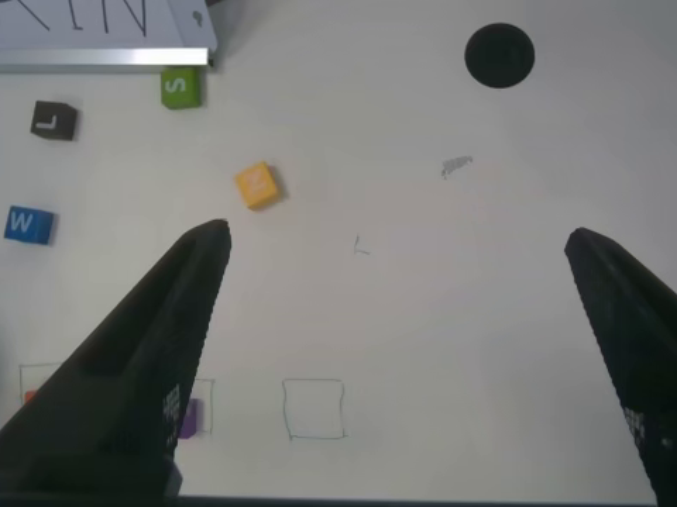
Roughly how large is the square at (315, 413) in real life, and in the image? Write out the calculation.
Real size ≈ 4.8 cm
Endpoints: (315, 379), (315, 438)
Apparent size = 438 - 379 = 59 px
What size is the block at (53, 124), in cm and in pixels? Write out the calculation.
Real size ≈ 3.2 cm
Endpoints: (52, 139), (56, 102)
Apparent size = √((56 - 52)² + (139 - 102)²) = 37 px
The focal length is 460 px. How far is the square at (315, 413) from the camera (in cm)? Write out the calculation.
Depth = focal length · real size / apparent size = 460 · 4.8 / 59 = 37.4 cm
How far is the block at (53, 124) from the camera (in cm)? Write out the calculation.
Depth = focal length · real size / apparent size = 460 · 3.2 / 37 = 39.8 cm
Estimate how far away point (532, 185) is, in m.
0.379
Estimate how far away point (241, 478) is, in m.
0.372
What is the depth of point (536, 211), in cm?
37.7
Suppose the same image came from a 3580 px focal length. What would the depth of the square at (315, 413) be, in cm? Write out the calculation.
Depth = focal length · real size / apparent size = 3580 · 4.8 / 59 = 291.3 cm
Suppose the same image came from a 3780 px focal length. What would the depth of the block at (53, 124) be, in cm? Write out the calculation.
Depth = focal length · real size / apparent size = 3780 · 3.2 / 37 = 326.9 cm
